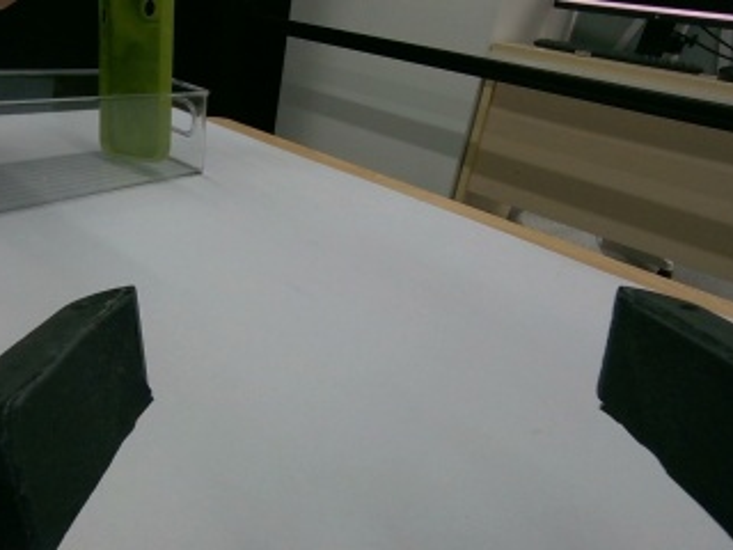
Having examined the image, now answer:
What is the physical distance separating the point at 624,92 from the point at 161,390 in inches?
40.90

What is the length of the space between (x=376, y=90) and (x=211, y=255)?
140.8 centimetres

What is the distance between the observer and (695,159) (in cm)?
121.9

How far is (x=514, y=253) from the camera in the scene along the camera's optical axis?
1.338ft

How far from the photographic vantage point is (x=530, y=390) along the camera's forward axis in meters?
0.26

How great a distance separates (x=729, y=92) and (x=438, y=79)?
0.69 m

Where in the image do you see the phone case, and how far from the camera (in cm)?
(136,76), 40.9 cm

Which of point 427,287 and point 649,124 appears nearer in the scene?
point 427,287

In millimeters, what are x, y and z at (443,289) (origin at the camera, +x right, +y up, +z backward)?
(50, -10, -334)

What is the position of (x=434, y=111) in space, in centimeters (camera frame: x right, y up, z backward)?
(20.0, 49.2, -151.4)

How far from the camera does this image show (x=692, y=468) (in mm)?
78

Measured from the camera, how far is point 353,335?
0.886 feet

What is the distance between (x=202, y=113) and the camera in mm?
422

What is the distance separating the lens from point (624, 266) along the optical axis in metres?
0.47

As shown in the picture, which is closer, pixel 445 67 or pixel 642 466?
pixel 642 466

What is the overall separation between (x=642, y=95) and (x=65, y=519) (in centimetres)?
111.9

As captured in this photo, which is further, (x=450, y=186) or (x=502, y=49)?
(x=450, y=186)

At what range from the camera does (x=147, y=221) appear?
0.35 m
